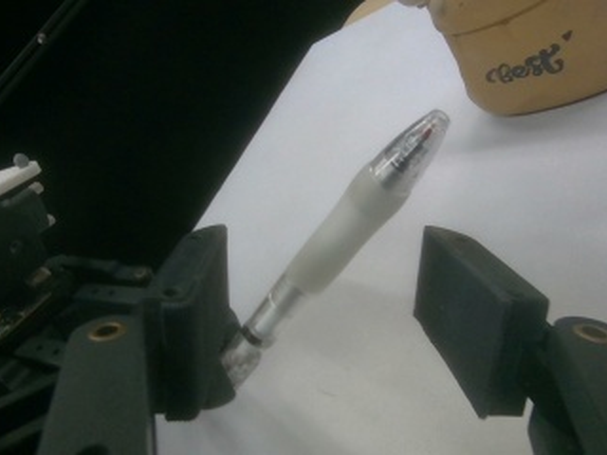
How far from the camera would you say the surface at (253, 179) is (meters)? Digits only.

0.454

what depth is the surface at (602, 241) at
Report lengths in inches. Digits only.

6.2

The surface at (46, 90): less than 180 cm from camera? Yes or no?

yes

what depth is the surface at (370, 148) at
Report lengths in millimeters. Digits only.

314

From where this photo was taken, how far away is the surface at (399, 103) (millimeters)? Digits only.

322

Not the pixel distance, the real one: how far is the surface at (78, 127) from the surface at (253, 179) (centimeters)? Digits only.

85.3

